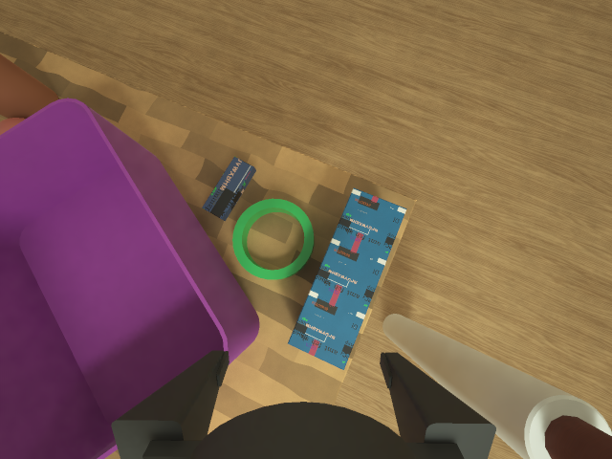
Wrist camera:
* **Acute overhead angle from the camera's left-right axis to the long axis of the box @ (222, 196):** 60 deg
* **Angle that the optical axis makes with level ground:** 80 deg
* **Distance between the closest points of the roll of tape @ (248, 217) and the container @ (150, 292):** 2 cm
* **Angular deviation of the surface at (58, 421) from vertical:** 0 deg
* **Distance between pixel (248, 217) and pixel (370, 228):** 15 cm
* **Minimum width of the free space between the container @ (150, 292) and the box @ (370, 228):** 4 cm
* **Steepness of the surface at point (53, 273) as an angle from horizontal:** 0 deg
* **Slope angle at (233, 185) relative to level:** 1 deg
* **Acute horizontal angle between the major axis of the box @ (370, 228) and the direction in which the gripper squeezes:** 67 deg
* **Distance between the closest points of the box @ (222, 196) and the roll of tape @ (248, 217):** 2 cm
